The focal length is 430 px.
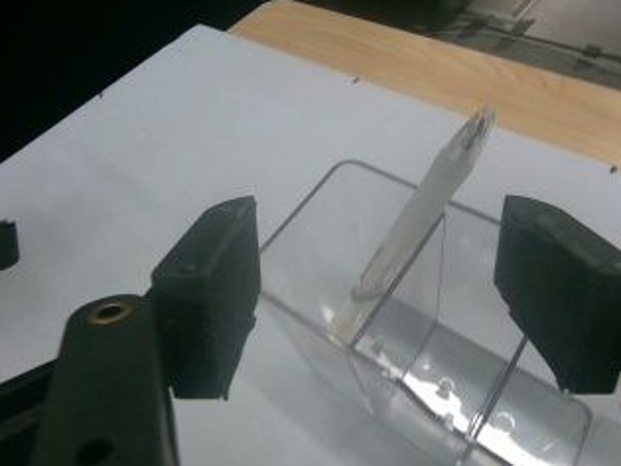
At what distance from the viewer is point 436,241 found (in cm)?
15.3

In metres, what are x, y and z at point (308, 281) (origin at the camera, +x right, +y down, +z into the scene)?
(0.000, 0.019, 0.167)

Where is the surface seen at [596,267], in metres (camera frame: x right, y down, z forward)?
(0.049, 0.006, 0.069)

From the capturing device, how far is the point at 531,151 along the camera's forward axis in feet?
0.896

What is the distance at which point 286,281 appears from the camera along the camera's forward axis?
0.516 ft

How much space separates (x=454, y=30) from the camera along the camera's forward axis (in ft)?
4.952

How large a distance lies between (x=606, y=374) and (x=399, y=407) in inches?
3.17

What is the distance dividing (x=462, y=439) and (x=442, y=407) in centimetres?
8.9

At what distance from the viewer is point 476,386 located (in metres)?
0.201

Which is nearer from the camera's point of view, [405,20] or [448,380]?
[448,380]

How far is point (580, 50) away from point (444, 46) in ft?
4.252

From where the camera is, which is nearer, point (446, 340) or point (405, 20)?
point (446, 340)

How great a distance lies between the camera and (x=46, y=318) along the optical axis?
0.275 m

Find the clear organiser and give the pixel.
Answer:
(424,380)

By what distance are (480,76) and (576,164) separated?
134 mm

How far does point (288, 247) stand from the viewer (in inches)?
6.05

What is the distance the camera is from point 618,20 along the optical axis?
4.582 ft
